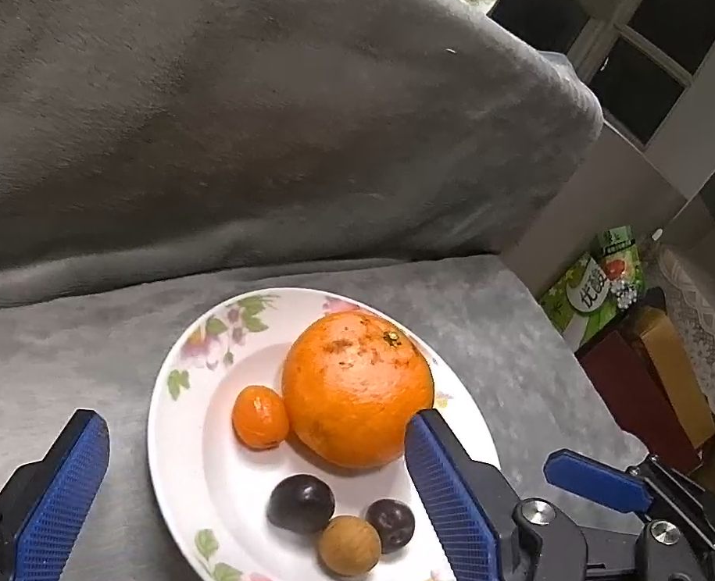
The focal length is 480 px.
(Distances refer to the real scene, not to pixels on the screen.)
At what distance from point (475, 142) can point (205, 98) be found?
0.684 feet

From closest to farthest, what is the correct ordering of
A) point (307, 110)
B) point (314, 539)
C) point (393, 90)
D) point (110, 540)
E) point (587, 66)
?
point (110, 540) → point (314, 539) → point (307, 110) → point (393, 90) → point (587, 66)

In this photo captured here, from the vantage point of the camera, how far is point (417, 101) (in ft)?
0.847

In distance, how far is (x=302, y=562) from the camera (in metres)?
0.178

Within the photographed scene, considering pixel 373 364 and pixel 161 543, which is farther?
pixel 373 364

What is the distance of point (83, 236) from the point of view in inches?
7.87

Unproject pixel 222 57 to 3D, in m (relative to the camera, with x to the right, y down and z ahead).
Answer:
(-0.049, -0.090, 0.164)

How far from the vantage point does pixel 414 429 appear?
0.118m

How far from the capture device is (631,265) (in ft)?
2.324

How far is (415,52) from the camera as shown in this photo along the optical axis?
0.750 feet

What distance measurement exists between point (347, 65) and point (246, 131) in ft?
0.191

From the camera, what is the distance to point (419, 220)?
0.361 meters

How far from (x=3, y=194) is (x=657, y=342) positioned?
868mm

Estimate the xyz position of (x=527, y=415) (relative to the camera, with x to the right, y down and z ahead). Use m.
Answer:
(0.131, 0.092, 0.336)

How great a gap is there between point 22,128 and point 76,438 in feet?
0.395

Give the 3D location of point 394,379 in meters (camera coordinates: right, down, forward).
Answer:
(0.016, 0.037, 0.200)

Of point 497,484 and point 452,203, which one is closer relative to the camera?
point 497,484

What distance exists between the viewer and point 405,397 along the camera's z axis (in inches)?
7.85

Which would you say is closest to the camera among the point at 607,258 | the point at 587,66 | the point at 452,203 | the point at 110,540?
the point at 110,540

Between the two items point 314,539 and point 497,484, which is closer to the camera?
point 497,484

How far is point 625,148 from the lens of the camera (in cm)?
52.8

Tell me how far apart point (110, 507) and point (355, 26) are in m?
0.230

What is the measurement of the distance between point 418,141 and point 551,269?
0.528m
